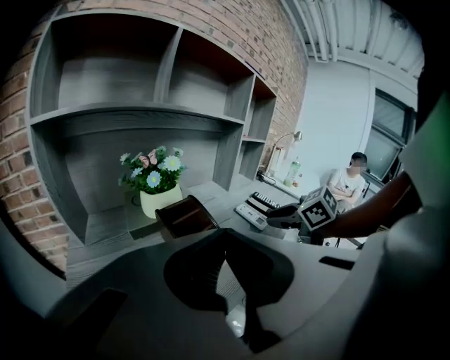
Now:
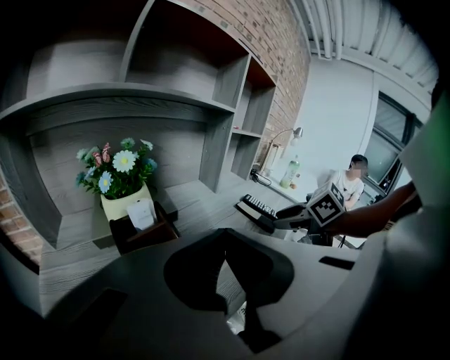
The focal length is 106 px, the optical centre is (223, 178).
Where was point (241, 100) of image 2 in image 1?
[248, 113]
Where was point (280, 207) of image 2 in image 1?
[283, 203]
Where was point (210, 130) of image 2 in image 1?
[223, 138]
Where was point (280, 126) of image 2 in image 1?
[282, 129]
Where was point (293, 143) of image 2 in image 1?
[294, 146]
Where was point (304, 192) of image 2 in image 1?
[306, 190]
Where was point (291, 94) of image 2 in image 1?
[291, 99]
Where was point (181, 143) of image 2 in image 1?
[199, 150]
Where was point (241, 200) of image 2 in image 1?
[250, 196]
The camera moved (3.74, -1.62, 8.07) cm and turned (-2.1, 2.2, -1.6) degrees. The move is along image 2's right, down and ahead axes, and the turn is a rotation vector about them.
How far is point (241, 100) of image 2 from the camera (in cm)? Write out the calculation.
Same point in image 1: (248, 113)
Lens distortion: too large to triangulate
Depth ~ 47.2 cm
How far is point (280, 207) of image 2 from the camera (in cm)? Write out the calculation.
Same point in image 1: (283, 203)
Lens distortion: too large to triangulate
Depth ~ 48.0 cm
